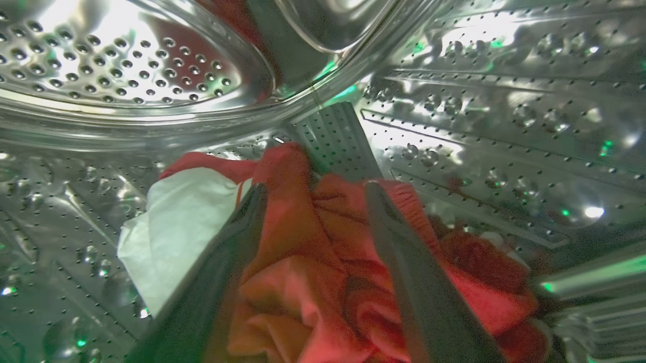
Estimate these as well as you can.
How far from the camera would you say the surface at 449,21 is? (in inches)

8.7 in

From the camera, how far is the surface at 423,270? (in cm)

6.7 cm

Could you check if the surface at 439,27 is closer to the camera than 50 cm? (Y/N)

Y

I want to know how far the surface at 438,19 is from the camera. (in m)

0.228 m

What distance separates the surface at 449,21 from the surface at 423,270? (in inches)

9.6 in

